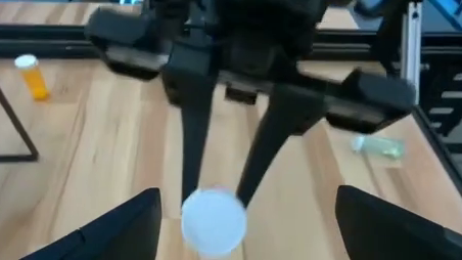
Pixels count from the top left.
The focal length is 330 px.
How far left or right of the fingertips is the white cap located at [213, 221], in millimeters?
Best guess: 12 millimeters left.
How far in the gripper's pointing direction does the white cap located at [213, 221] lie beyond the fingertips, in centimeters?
1.8 centimeters more.
